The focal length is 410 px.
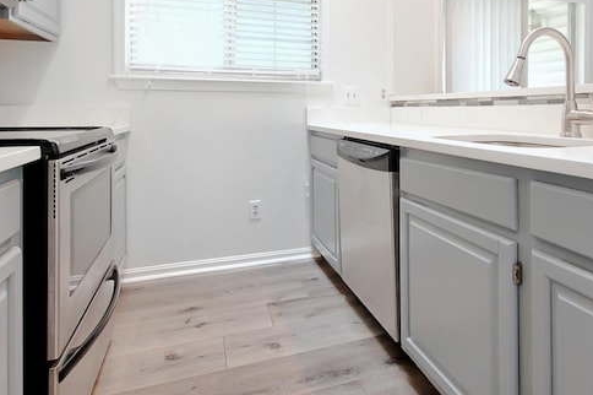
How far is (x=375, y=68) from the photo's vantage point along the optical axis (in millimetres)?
2796

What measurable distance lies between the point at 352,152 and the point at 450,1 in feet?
5.58

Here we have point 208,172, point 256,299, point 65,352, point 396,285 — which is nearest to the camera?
point 65,352

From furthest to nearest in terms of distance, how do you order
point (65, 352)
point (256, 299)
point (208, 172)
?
1. point (208, 172)
2. point (256, 299)
3. point (65, 352)

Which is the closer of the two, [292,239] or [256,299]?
[256,299]

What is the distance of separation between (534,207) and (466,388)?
22.4 inches

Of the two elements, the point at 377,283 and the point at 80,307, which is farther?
the point at 377,283

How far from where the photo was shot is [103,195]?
62.8 inches

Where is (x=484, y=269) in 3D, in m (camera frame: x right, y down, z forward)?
(0.47, 0.18, 1.00)

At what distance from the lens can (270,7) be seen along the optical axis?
2.65 m

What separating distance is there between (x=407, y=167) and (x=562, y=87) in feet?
2.15

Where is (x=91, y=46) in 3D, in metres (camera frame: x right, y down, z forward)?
(-1.12, -0.84, 2.36)

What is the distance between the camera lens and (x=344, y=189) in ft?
6.62

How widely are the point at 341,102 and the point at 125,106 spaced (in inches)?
51.9

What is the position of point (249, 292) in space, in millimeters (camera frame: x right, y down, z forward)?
(-254, 522, 2326)

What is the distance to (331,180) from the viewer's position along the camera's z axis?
2261mm

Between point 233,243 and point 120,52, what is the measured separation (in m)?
1.29

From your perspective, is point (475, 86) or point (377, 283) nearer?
point (377, 283)

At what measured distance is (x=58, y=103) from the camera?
2.35m

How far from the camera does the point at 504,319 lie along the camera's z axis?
932 mm

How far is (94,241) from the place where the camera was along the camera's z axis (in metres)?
1.45

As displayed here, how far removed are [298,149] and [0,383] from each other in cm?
207

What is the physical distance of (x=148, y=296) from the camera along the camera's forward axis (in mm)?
2343
